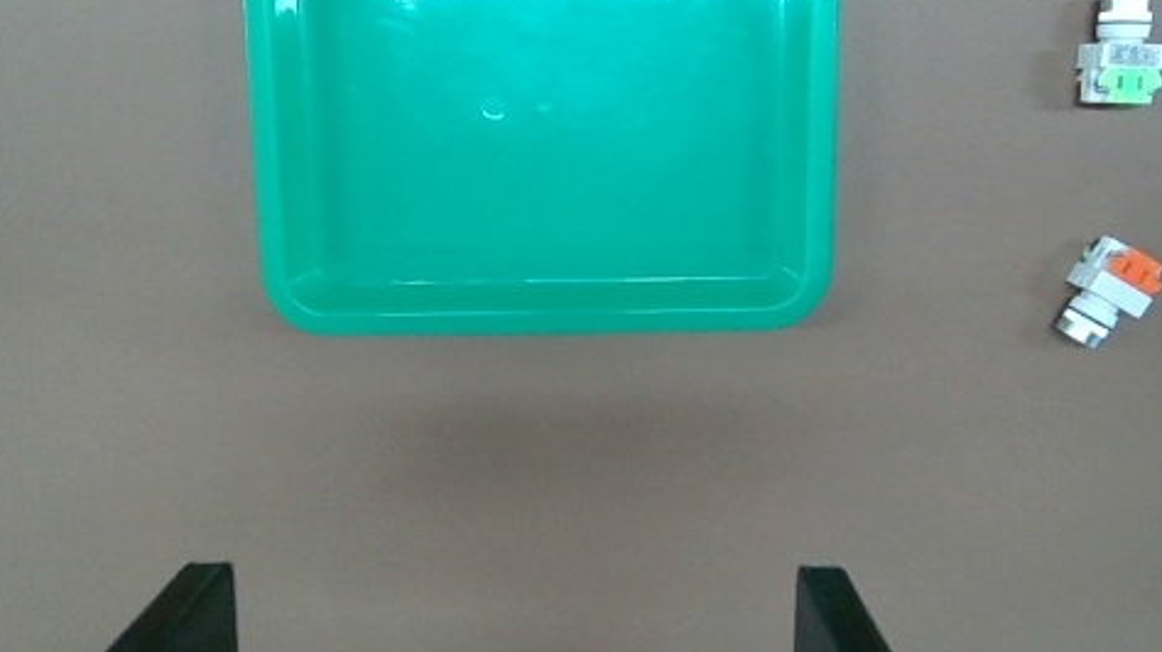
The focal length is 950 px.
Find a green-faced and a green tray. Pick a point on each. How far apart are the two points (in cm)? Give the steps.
Green-faced: pixel (1124, 60), depth ≈ 53.7 cm
Green tray: pixel (538, 96), depth ≈ 56.4 cm
Gap in the image plane ≈ 33.5 cm
Depth gap = 56.4 - 53.7 = 2.7 cm
Straight-line distance = √(gap in the image plane² + depth gap²) = √(33.5² + 2.7²) = 33.6 cm
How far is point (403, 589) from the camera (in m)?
0.61
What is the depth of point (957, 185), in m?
0.57
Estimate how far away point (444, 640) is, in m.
0.62
